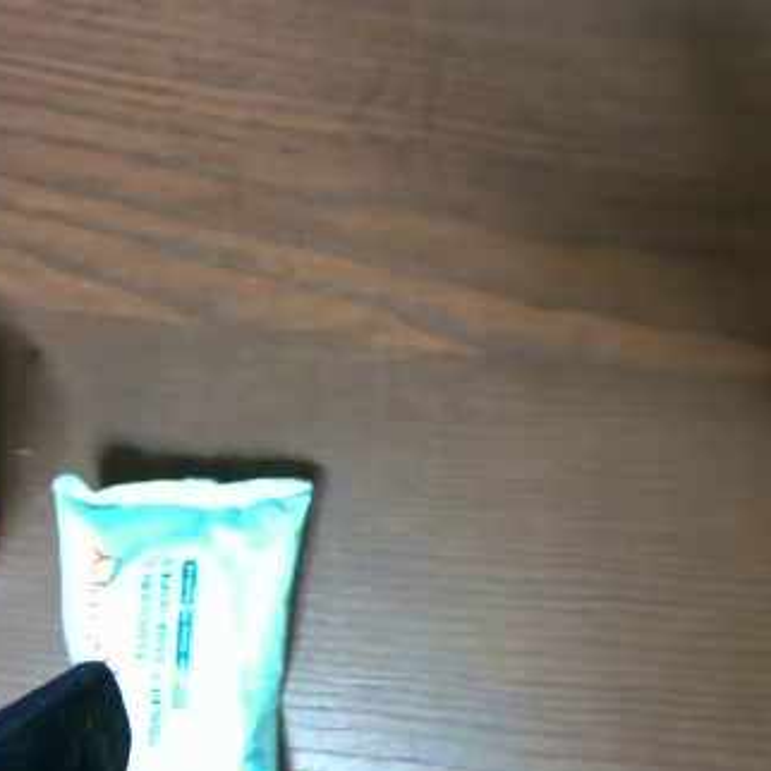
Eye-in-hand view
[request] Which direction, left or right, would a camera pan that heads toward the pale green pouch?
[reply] Left
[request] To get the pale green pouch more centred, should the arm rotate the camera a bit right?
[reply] No
